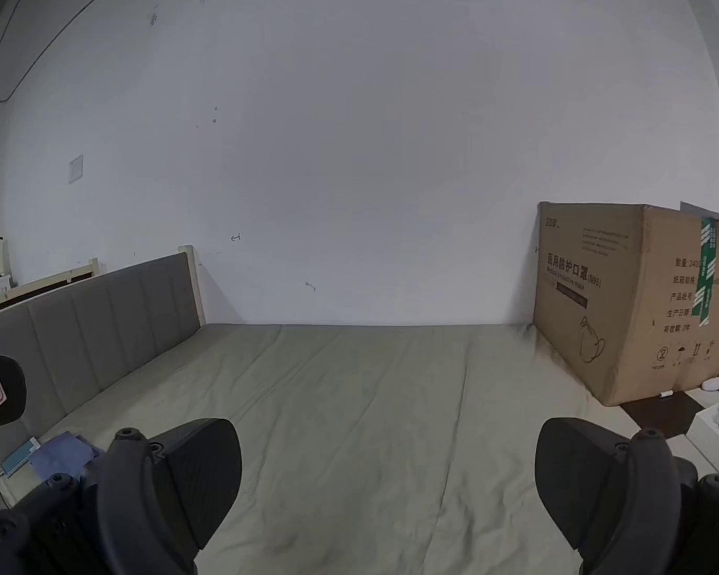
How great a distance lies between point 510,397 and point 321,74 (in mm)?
1297

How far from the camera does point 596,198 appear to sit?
3.046ft

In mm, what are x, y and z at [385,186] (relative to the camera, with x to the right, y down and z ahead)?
(95, -381, 1075)

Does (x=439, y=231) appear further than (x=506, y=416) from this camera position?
Yes

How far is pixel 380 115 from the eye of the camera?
1.005 meters

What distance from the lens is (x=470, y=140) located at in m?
0.975

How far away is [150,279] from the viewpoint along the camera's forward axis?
100.1 centimetres

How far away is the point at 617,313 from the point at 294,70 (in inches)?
54.65

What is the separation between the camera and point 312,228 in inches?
45.69

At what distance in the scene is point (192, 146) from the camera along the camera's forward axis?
3.765 feet

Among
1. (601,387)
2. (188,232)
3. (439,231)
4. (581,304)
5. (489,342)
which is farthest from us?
(188,232)

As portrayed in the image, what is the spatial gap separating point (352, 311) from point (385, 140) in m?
0.689

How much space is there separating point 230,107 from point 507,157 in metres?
1.169

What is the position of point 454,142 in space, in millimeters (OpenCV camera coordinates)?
(347, -544, 987)

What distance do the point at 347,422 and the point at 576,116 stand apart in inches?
53.61

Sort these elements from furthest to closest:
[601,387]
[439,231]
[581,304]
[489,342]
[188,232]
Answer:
[188,232], [439,231], [489,342], [581,304], [601,387]

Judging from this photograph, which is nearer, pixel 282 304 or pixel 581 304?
pixel 581 304

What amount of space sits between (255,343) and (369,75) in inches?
44.22

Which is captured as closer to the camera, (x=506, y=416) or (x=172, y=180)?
(x=506, y=416)

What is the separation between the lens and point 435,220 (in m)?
1.078

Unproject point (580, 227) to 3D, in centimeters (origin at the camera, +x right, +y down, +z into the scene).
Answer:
(64.3, -17.8, 69.9)

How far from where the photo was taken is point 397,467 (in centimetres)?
48.7

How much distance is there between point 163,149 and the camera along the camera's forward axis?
1172 mm
